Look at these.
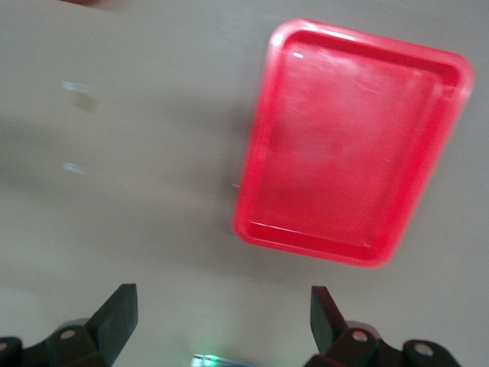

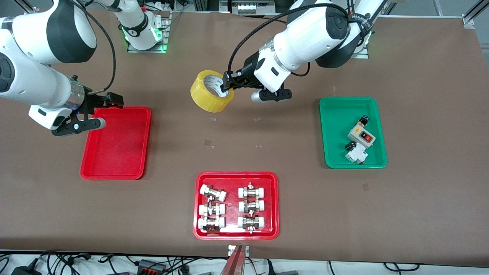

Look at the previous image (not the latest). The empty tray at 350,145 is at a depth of 18 inches.
